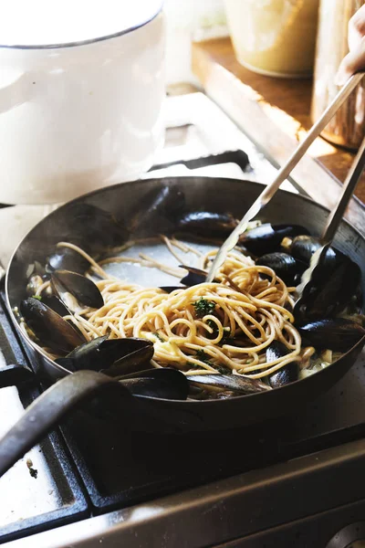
Measured in 3D, the distance from the spaghetti @ (x=200, y=317) to the open mussel shell @ (x=109, y=355) is 11.3 cm.
Measured in 3D, the distance from the surface at (x=340, y=392) to the surface at (x=218, y=457) is 11.3 cm.
Measured in 3D, the distance from the surface at (x=357, y=281) to the surface at (x=36, y=47) is 31.0 cm.
From where the picture was taken, the surface at (x=357, y=281) is about 77.1 cm away.
The estimated depth of the surface at (x=36, y=47) from the camera is 75.6 cm.
